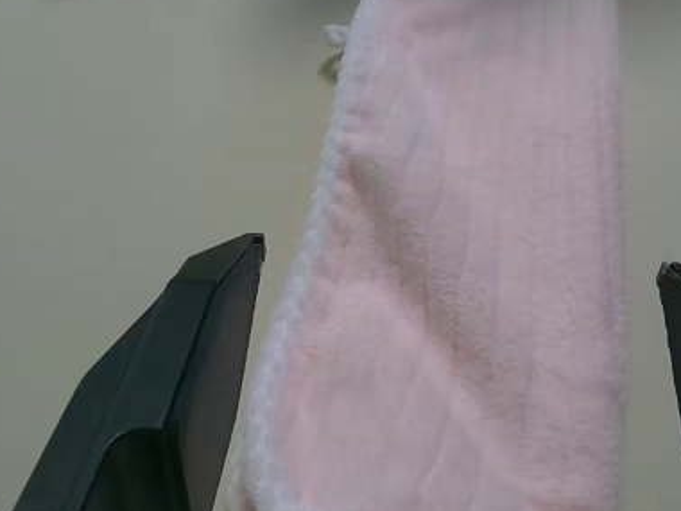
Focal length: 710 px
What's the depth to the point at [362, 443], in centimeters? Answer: Looks like 20 cm.
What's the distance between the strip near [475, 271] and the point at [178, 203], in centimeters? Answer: It's about 14 cm.
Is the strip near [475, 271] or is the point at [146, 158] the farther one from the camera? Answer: It's the point at [146, 158].
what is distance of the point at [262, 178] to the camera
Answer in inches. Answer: About 12 in.
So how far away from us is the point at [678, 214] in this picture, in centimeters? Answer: Depth: 24 cm.
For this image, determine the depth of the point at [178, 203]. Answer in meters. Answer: Roughly 0.30 m from the viewpoint.
